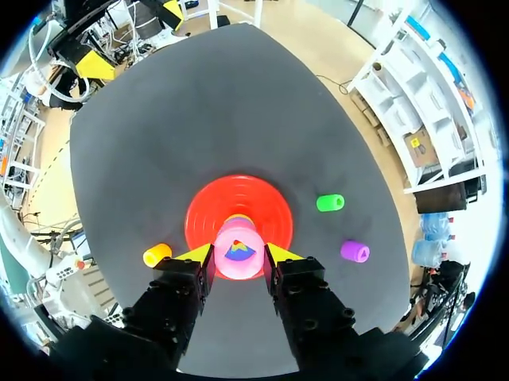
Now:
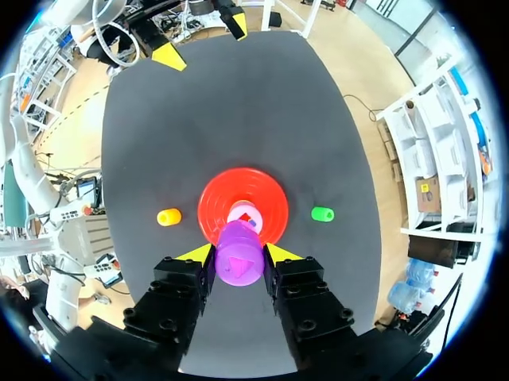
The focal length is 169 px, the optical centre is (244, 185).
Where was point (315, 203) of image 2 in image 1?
[317, 193]
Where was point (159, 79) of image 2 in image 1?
[115, 107]
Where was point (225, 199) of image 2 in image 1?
[213, 217]
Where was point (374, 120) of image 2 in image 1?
[346, 93]
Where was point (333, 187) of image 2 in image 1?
[332, 169]
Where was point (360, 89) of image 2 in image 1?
[324, 67]
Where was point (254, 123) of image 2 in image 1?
[224, 123]
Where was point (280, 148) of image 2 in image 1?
[260, 142]
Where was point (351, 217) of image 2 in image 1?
[361, 196]
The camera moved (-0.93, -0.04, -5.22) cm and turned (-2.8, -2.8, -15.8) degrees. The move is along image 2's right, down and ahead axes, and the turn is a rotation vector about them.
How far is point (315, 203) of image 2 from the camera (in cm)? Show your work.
Same point in image 1: (317, 193)
Lens distortion: small
Without the rotation = (317, 193) rotated by (2.8, 2.8, 15.8) degrees = (323, 206)
Parallax in x = 323 - 315 = 8 px, too small to triangulate
Depth ≈ 33.0 cm
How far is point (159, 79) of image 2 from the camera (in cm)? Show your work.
Same point in image 1: (115, 107)
Lens distortion: too large to triangulate
Depth ≈ 35.4 cm
